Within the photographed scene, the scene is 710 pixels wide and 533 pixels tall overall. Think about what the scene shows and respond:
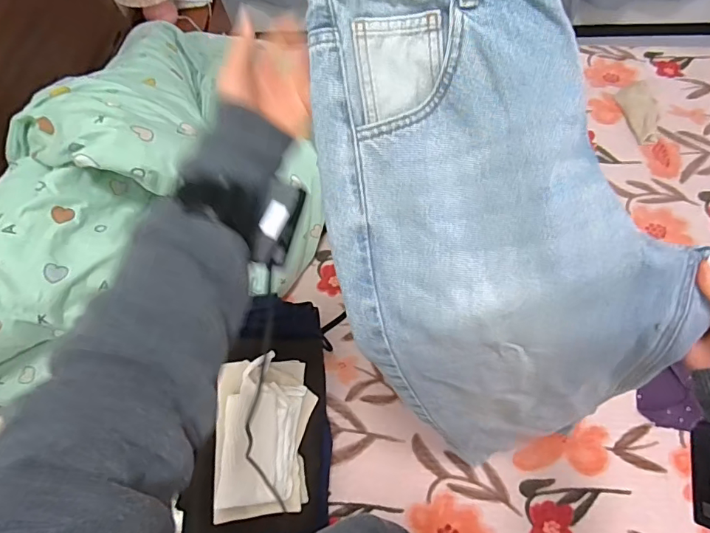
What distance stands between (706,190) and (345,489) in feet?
3.762

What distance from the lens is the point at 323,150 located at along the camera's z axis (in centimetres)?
33.9

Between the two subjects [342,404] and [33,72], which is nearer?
[342,404]

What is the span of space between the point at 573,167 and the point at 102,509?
342 mm

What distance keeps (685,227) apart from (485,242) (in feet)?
3.424

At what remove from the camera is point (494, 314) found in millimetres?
345

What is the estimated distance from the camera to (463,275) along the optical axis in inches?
13.72

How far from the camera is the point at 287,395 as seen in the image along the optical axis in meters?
0.873

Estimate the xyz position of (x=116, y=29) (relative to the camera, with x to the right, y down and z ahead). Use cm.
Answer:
(-72.0, -72.1, 150.0)

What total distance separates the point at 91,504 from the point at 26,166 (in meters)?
0.932

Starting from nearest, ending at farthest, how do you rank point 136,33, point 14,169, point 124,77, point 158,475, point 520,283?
point 158,475
point 520,283
point 14,169
point 124,77
point 136,33

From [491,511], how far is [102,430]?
838mm

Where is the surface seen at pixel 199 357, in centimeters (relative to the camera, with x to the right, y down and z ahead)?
(-11.2, 6.7, 34.9)

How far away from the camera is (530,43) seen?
30.8cm

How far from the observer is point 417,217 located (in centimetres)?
35.2

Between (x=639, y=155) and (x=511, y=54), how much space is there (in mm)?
1140

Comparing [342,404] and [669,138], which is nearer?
[342,404]

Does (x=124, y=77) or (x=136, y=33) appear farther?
(x=136, y=33)

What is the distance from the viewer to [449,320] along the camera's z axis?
0.358 metres

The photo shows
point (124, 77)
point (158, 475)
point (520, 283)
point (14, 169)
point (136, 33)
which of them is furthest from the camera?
point (136, 33)

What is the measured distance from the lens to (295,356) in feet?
3.012

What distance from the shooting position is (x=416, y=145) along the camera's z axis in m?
0.347

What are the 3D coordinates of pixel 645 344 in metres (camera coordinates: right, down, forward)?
(0.235, 0.063, 0.357)
